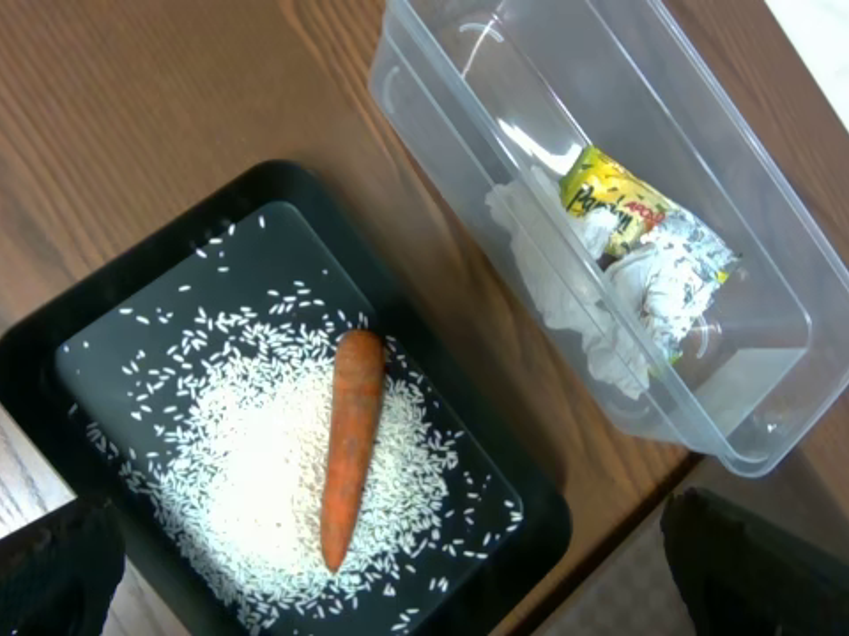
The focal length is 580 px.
| the black tray near (50,368) left-right relation to gripper | left |
| depth at the black tray near (50,368) (centimetres) | 30 |
| claw tip to the carrot near (359,359) distance (centimetres) | 22 |
